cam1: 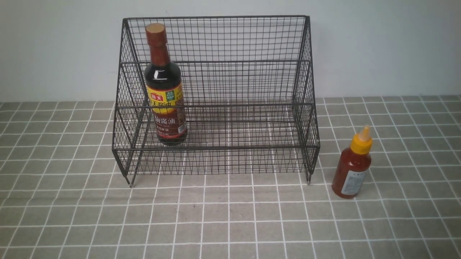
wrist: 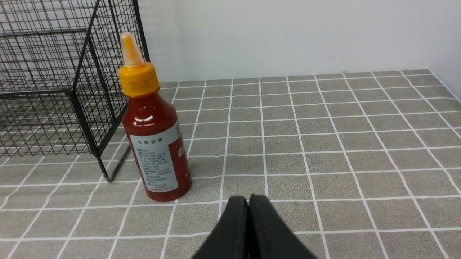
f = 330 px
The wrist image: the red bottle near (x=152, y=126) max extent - 6.9 inches
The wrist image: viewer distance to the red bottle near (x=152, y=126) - 12.0 inches
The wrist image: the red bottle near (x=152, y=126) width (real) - 2.0 inches
